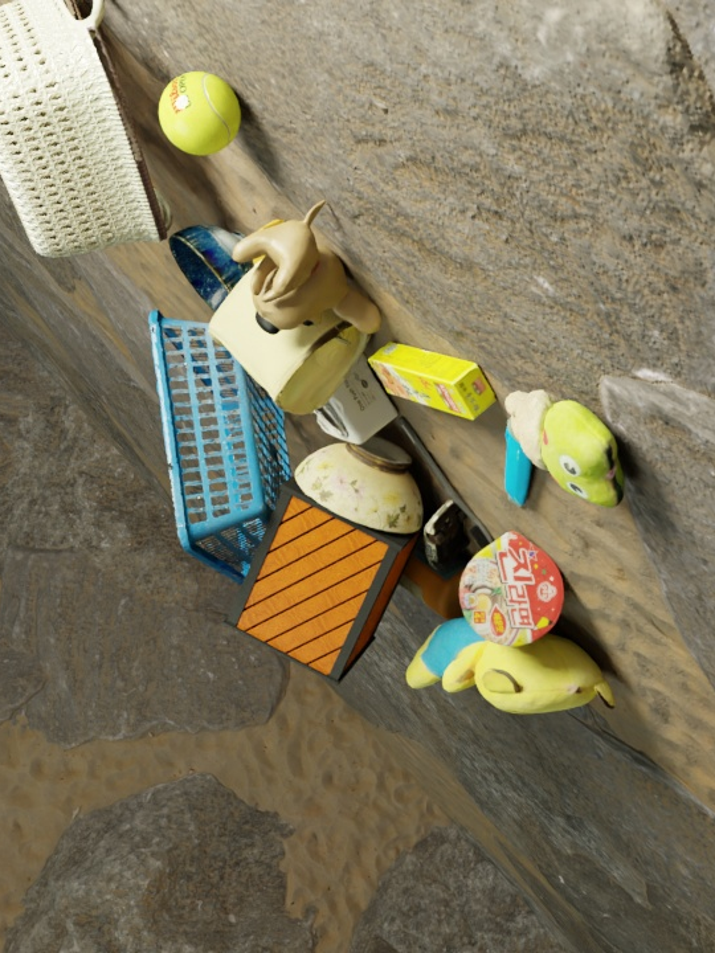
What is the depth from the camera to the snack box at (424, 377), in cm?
104.5
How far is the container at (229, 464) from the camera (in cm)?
139.0
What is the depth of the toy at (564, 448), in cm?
90.2
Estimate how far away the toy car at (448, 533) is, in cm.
129.2
